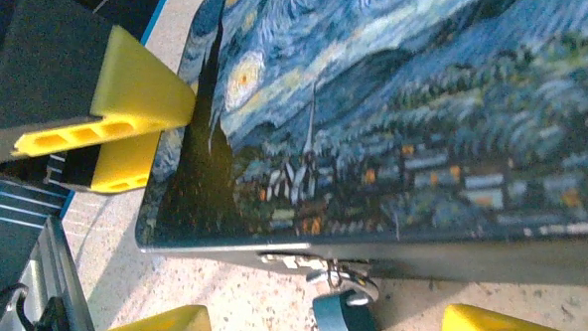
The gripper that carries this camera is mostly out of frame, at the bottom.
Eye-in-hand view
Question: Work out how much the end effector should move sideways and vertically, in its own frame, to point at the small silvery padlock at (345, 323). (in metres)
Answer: right 0.007 m, then down 0.032 m

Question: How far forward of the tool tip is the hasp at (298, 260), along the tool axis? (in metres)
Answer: ~0.022 m

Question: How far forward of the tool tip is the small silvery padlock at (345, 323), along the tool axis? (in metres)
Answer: ~0.031 m

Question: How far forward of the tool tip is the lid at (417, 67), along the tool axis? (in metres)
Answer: ~0.019 m

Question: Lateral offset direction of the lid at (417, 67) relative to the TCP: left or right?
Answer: right

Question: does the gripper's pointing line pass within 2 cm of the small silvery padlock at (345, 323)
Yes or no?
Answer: no

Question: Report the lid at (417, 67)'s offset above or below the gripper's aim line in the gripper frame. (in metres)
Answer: up 0.057 m

